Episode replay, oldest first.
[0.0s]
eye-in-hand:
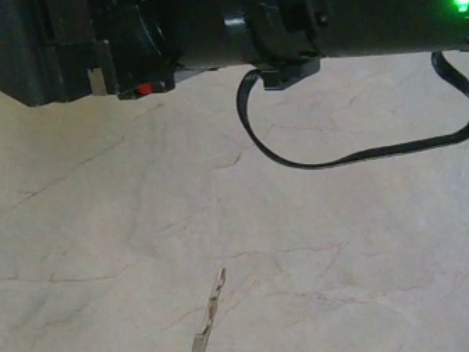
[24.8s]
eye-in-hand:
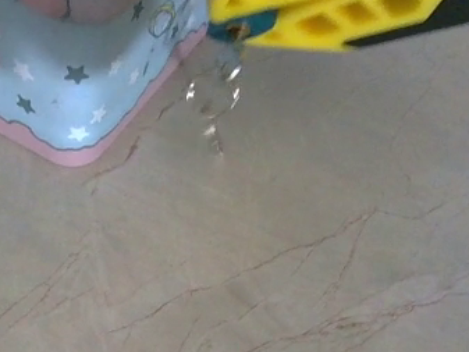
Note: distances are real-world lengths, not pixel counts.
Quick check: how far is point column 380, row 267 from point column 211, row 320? 0.063m
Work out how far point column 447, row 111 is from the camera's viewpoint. 0.248m
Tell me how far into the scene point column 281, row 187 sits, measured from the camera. 0.198m
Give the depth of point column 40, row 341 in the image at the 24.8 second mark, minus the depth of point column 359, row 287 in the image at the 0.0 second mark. -0.191m
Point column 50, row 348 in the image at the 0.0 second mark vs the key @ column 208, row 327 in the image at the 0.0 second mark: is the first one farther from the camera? no
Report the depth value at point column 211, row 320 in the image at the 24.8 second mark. 0.160m
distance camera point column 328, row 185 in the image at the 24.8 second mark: 0.204m
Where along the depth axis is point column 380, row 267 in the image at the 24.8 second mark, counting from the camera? 0.187m
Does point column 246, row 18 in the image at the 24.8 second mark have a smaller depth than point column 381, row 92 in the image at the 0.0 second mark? yes
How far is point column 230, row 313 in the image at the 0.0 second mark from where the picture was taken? 0.266m
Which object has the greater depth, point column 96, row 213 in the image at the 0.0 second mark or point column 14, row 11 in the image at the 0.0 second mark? point column 96, row 213 in the image at the 0.0 second mark
